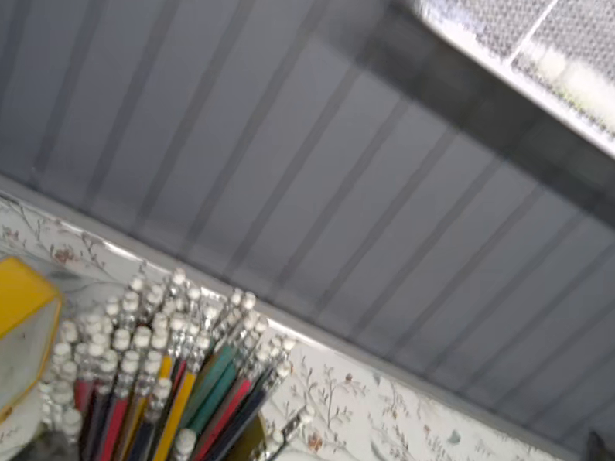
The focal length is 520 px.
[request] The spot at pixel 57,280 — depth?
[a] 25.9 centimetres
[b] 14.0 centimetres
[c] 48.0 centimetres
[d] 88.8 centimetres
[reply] [c] 48.0 centimetres
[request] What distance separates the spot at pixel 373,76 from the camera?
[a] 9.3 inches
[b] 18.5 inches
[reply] [b] 18.5 inches
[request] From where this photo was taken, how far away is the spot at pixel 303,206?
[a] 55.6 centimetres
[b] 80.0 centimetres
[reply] [a] 55.6 centimetres
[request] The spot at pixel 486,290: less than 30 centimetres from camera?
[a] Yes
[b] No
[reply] [b] No
